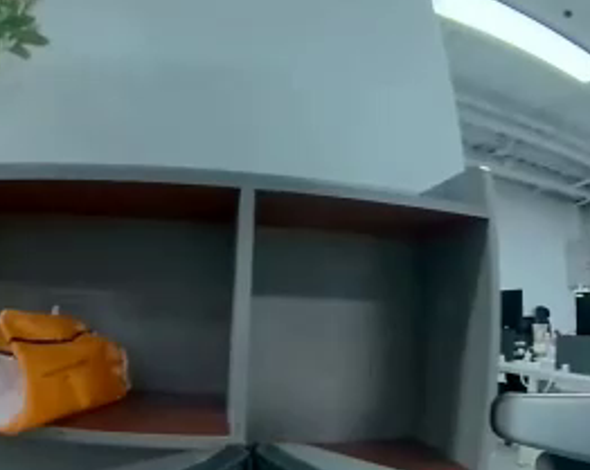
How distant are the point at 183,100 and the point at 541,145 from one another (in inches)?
148.48

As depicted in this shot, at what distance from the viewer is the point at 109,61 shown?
0.409 m

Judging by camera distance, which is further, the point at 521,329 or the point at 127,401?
the point at 521,329

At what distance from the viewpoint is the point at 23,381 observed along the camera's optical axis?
0.191 meters

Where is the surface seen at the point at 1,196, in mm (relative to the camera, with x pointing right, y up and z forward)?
(-296, 47, 274)

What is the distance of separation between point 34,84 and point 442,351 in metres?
0.650

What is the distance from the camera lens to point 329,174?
46.1 centimetres

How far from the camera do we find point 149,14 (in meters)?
0.438

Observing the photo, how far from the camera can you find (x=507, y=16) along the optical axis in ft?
4.749

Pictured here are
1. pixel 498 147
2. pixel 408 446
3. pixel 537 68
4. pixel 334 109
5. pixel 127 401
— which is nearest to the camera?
pixel 127 401

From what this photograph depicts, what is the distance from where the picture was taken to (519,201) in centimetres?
373.6

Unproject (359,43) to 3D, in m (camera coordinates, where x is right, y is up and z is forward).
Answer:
(0.108, 0.311, 0.522)

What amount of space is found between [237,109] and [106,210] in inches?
8.56

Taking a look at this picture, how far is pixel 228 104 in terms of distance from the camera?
0.441 meters

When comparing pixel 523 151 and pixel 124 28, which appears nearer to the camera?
pixel 124 28

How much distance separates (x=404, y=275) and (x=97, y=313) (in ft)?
1.283

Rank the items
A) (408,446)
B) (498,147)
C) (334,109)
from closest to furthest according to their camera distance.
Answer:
(408,446), (334,109), (498,147)

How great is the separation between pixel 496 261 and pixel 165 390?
400 millimetres

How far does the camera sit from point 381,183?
0.481 meters

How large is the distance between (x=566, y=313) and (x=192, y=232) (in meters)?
4.913

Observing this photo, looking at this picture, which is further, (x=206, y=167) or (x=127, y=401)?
(x=206, y=167)

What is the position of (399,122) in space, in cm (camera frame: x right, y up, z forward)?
(16.1, 17.4, 51.2)

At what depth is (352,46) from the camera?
51.7 cm
